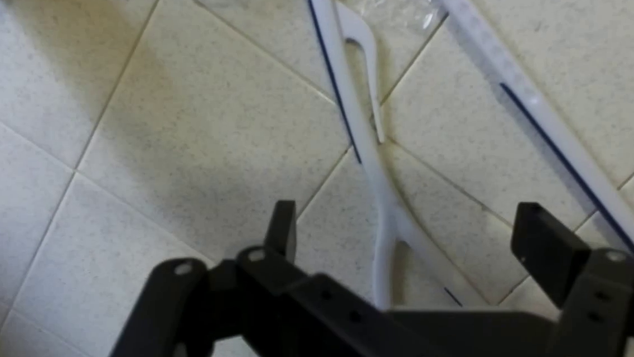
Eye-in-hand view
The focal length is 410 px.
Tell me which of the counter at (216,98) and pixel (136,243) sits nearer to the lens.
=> Looks like the counter at (216,98).
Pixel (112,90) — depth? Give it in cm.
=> 20.2cm.
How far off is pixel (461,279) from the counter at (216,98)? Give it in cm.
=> Roughly 15.0cm in a straight line.
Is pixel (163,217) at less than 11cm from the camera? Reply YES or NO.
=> NO
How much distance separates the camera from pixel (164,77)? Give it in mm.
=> Depth: 197mm.
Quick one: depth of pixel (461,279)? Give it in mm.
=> Estimated at 205mm.
